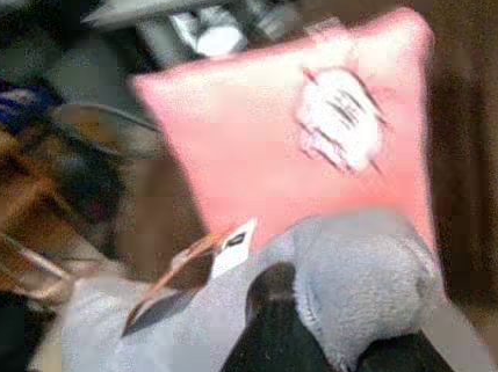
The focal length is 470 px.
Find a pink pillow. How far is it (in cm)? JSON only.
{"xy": [286, 133], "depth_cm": 42.5}
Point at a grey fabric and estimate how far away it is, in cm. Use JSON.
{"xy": [368, 282], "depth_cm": 6.7}
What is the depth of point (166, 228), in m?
0.57
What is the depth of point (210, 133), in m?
0.45
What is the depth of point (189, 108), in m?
0.46
